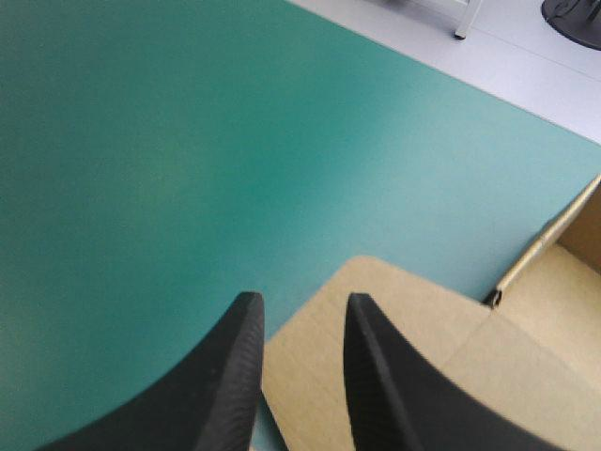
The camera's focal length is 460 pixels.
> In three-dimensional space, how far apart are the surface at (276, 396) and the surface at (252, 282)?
My estimate is 100 mm.
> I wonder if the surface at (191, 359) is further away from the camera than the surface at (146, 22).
No
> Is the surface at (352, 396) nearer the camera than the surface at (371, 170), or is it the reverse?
The surface at (352, 396) is in front.
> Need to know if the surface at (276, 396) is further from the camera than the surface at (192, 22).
No
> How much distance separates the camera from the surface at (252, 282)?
Roughly 414 mm.
